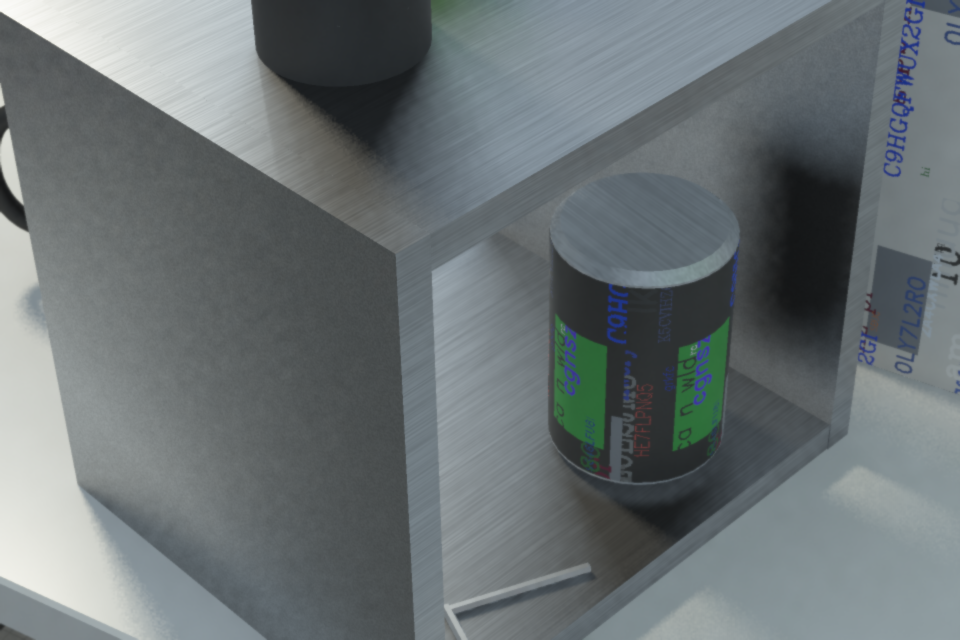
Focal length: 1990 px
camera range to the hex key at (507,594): 765 mm
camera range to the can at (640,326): 759 mm
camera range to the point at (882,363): 891 mm
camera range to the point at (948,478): 837 mm
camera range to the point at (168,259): 685 mm
